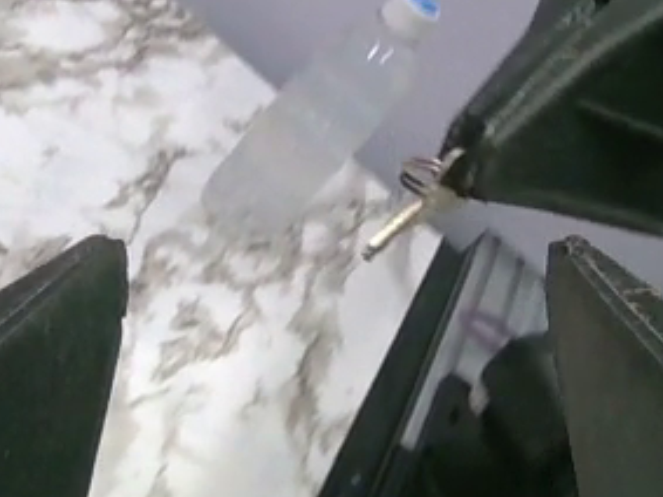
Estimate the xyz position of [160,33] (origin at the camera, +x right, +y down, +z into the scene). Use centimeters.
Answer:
(-13.9, -17.5, 73.9)

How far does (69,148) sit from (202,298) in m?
0.130

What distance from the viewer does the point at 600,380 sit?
11.6 centimetres

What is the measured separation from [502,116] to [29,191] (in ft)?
1.410

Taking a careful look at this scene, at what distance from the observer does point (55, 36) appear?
0.654 m

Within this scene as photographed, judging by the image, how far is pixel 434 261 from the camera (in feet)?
2.553

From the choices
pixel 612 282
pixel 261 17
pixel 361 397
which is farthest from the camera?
pixel 261 17

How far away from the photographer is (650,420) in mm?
96

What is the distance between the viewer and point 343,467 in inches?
22.52

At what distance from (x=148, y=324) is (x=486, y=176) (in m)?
0.399

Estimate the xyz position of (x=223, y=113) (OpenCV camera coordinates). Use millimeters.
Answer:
(-85, -107, 724)

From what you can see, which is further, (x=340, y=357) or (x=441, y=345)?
(x=441, y=345)

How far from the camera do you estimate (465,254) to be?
2.722 ft

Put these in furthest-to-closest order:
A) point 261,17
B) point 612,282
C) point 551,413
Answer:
point 261,17 > point 551,413 > point 612,282

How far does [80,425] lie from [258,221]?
1.674ft

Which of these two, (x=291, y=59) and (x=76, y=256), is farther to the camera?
(x=291, y=59)

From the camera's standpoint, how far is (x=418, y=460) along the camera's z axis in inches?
23.86

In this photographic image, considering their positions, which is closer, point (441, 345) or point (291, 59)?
point (441, 345)

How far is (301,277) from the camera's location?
0.659 meters

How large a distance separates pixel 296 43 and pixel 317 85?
0.258 metres

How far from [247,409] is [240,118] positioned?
0.267 metres

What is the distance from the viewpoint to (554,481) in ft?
1.733

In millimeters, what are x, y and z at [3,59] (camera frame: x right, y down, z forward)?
(-218, -126, 608)
